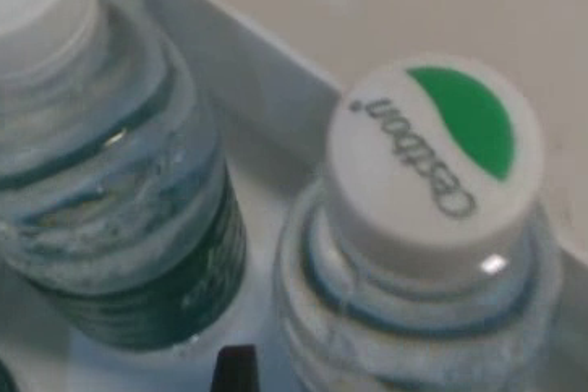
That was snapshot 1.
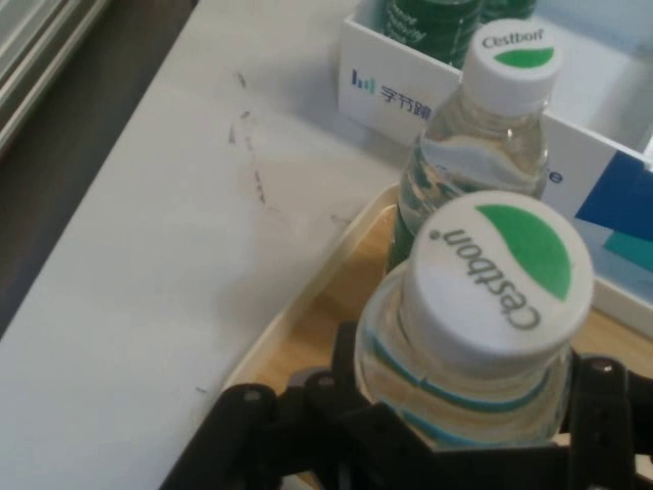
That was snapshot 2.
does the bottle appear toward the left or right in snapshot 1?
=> Left.
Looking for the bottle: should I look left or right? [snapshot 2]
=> Right.
